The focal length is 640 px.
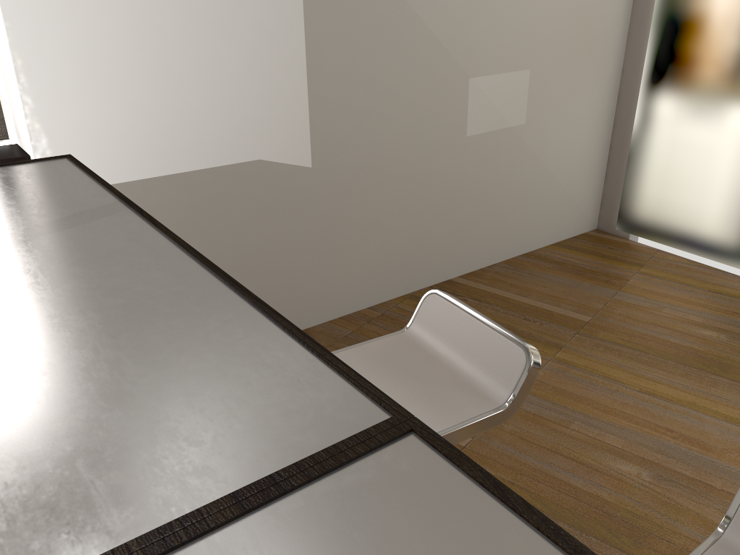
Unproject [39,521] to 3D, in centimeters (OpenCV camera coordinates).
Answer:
(-30, 22, 58)

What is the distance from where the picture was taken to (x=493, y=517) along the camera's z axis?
58 cm

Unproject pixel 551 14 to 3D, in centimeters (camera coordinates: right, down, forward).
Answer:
(99, -143, 348)

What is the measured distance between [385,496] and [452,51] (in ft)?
9.47

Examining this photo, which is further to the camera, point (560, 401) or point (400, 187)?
point (400, 187)

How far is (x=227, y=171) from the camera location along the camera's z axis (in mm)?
2640

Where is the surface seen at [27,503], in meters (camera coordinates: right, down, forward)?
(-0.32, 0.21, 0.60)

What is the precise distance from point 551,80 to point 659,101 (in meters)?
0.74

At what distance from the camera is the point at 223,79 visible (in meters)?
2.50

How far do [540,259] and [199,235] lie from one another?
2212mm

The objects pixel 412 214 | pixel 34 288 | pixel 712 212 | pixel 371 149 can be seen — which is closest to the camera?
pixel 34 288

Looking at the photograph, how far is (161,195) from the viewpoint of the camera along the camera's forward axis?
8.23 ft

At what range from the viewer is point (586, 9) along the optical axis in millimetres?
3637

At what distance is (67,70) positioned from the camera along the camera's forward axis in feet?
7.09

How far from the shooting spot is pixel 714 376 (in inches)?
111

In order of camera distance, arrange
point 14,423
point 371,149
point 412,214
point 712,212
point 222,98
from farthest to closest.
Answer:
point 712,212
point 412,214
point 371,149
point 222,98
point 14,423

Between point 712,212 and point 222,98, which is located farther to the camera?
point 712,212

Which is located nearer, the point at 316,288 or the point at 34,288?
the point at 34,288

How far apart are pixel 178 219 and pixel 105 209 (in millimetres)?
1243

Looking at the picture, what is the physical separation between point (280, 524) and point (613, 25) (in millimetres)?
3990

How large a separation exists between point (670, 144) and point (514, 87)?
3.70 feet

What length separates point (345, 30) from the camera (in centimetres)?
275

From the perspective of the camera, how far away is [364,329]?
318 cm
